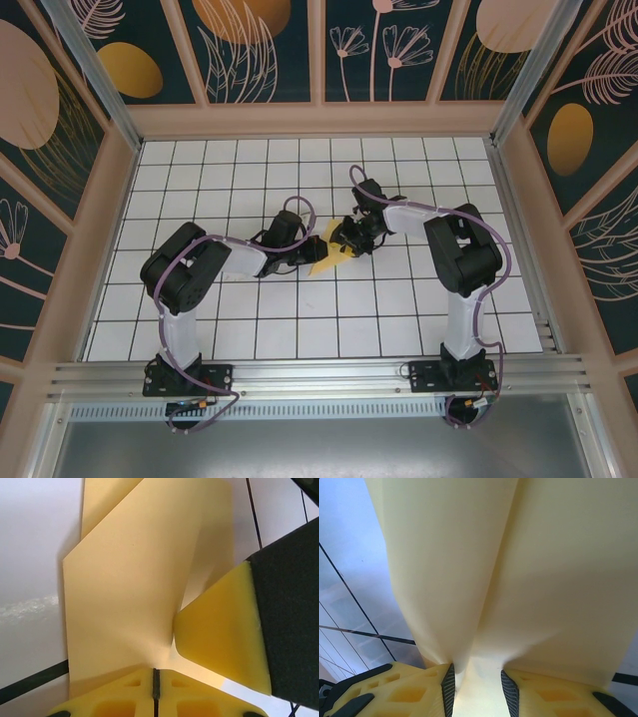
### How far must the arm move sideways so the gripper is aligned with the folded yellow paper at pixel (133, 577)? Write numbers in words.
One centimetre to the left.

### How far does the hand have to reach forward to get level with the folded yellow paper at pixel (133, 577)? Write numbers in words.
Two centimetres.

